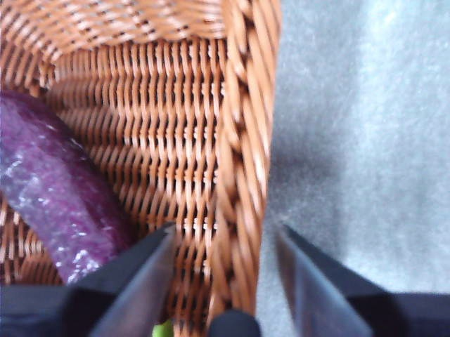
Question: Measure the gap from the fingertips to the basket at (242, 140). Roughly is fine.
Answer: It's 5 centimetres.

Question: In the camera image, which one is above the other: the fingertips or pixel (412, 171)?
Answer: In the camera image, pixel (412, 171) is above the fingertips.

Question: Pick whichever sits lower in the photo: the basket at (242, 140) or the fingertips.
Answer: In the photo, the fingertips appear lower than the basket at (242, 140).

